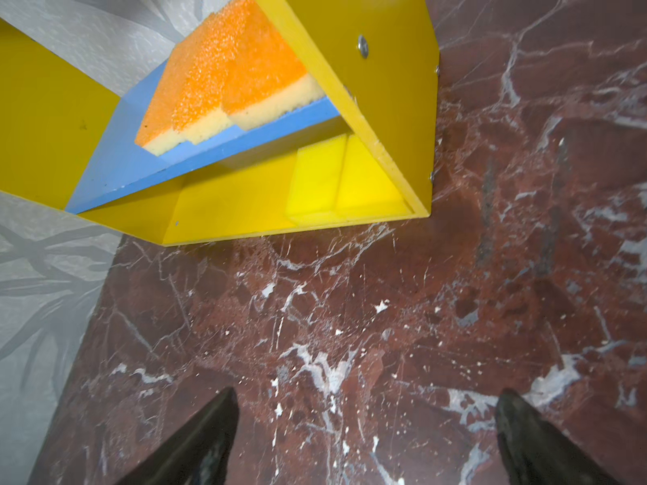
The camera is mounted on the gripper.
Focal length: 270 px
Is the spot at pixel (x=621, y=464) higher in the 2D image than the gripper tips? No.
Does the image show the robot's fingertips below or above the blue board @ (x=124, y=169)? In the image, the robot's fingertips are below the blue board @ (x=124, y=169).
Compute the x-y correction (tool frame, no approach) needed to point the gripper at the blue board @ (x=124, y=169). Move 0.27 m to the left and 0.02 m up to align with the blue board @ (x=124, y=169).
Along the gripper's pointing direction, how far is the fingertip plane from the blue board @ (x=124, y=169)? 0.25 m or so.
